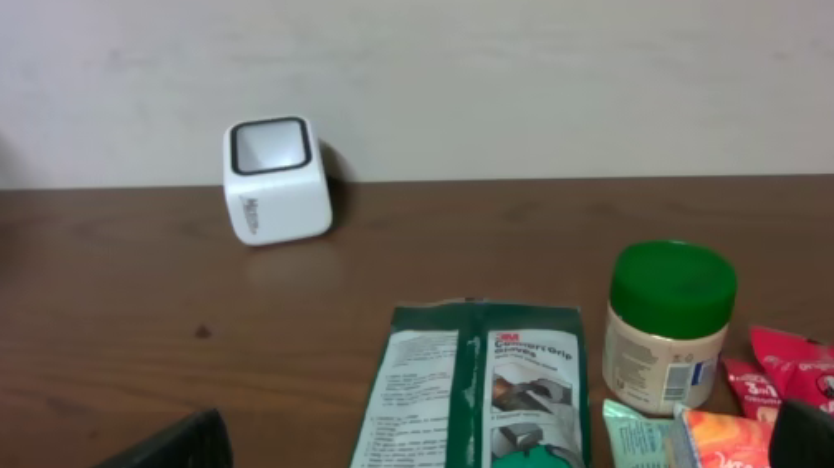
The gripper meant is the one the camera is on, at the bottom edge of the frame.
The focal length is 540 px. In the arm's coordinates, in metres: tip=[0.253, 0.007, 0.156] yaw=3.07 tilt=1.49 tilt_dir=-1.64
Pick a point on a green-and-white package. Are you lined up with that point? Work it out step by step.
Green-and-white package: at (637, 432)
Going straight down, the gripper lands: below the picture
Gap right in the picture ≈ 0.068 m
Gap up in the picture ≈ 0.133 m
Picture right, in the arm's axes = (cos(yaw), sin(yaw)) = (cos(3.07), sin(3.07)) = (-0.997, 0.072)
Picture up, in the arm's axes = (-sin(yaw), cos(yaw)) = (-0.072, -0.997)
Move = gap right × picture right + gap up × picture up = 0.068 × (-0.997, 0.072) + 0.133 × (-0.072, -0.997) = (-0.077, -0.128) m
New position = tip + move = (0.253, 0.007) + (-0.077, -0.128) = (0.176, -0.121) m
Distance to move = √((-0.077)² + (-0.128)²) = 0.149 m
Lined up (within 0.02 m)? 0.149 ≥ 0.02, so no
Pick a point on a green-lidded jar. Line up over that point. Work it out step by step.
Green-lidded jar: at (674, 278)
Going straight down, the gripper lands: below the picture
Gap right in the picture ≈ 0.093 m
Gap up in the picture ≈ 0.181 m
Picture right, in the arm's axes = (cos(yaw), sin(yaw)) = (cos(3.07), sin(3.07)) = (-0.997, 0.072)
Picture up, in the arm's axes = (-sin(yaw), cos(yaw)) = (-0.072, -0.997)
Move = gap right × picture right + gap up × picture up = 0.093 × (-0.997, 0.072) + 0.181 × (-0.072, -0.997) = (-0.106, -0.174) m
New position = tip + move = (0.253, 0.007) + (-0.106, -0.174) = (0.147, -0.167) m
Distance to move = √((-0.106)² + (-0.174)²) = 0.204 m
Already lined up (within 0.02 m)? 0.204 ≥ 0.02, so no
